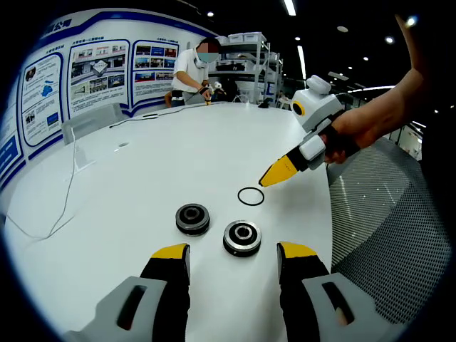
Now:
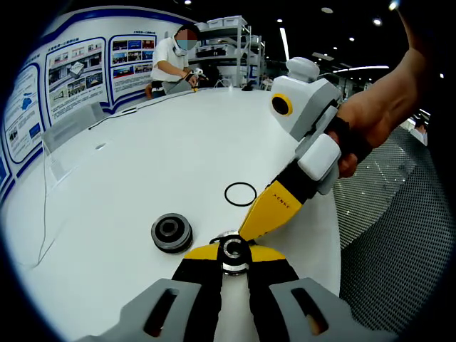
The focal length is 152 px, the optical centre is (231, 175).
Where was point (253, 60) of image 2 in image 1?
[270, 77]
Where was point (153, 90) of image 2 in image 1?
[173, 98]
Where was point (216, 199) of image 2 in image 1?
[230, 198]
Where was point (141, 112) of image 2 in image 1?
[162, 118]
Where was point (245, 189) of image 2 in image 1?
[255, 193]
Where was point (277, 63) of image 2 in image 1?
[294, 80]
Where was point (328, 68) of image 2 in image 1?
[343, 88]
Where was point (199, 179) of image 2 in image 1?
[217, 182]
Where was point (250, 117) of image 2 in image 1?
[264, 133]
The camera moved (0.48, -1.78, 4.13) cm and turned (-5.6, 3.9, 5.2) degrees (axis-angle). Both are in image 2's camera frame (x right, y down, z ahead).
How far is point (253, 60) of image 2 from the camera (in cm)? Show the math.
Same point in image 1: (270, 77)
Lens distortion: too large to triangulate
Estimated depth ≈ 275.7 cm
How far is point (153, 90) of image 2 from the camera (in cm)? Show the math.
Same point in image 1: (173, 98)
Lens distortion: too large to triangulate
Estimated depth ≈ 123.0 cm
